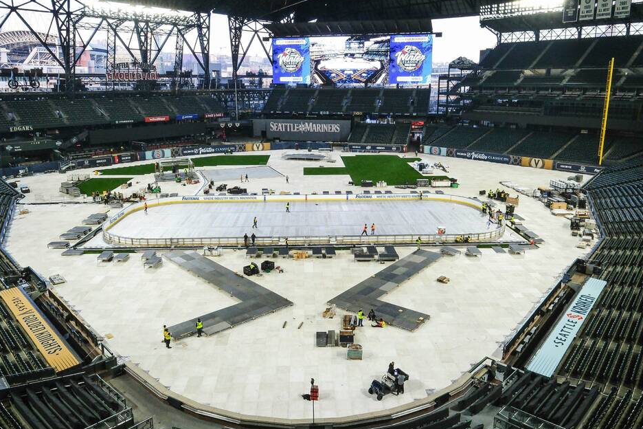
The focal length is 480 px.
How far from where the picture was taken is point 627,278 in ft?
94.2

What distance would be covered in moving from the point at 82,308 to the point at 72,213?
78.3 ft

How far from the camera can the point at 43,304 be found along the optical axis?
27820 millimetres

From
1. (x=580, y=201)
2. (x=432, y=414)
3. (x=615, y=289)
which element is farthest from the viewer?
(x=580, y=201)

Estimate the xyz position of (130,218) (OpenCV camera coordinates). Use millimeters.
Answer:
(-18677, 419, 46515)

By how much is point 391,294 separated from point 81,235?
2727 cm

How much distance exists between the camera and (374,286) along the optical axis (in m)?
30.4

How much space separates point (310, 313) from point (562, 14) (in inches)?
2972

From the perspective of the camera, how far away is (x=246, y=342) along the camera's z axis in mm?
24113

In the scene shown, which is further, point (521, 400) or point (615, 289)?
point (615, 289)

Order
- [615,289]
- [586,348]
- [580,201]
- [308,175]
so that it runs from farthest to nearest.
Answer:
[308,175] > [580,201] > [615,289] > [586,348]

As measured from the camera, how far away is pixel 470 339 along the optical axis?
79.6 ft

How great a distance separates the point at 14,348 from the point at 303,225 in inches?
1009

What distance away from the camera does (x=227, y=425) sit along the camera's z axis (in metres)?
18.4

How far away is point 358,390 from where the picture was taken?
20431 mm

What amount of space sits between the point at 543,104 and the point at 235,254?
2534 inches

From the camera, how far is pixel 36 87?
3049 inches

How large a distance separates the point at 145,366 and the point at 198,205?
100 ft

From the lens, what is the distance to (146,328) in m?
25.3

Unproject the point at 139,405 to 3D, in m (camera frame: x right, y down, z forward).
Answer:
(-7.33, 7.64, 19.37)

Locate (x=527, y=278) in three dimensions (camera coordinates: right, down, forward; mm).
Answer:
(13641, 4185, 31735)

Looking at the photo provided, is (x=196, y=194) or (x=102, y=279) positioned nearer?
(x=102, y=279)

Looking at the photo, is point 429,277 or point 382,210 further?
point 382,210
